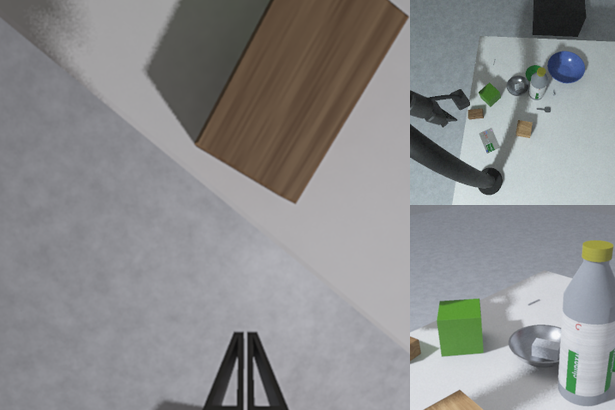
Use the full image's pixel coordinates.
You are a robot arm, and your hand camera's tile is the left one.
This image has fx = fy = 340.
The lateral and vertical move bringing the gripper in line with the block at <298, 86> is 0.01 m to the right and 0.07 m up.
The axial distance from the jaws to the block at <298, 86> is 0.03 m.
